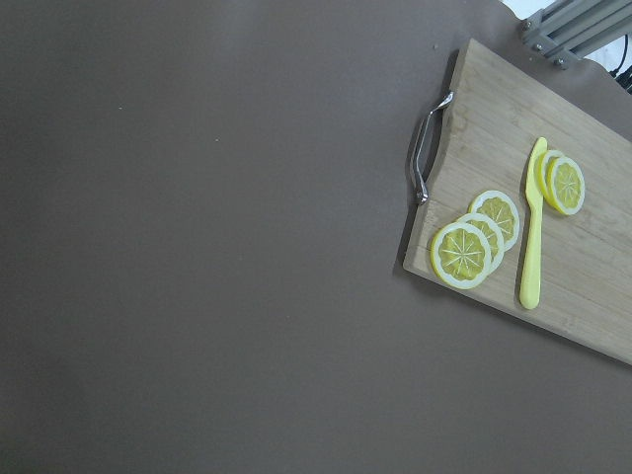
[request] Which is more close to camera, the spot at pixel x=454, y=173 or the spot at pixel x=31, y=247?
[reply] the spot at pixel x=31, y=247
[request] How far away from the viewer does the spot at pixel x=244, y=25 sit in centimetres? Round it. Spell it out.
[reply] thirty-eight centimetres
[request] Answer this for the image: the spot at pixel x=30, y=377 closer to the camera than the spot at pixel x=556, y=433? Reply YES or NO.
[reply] YES
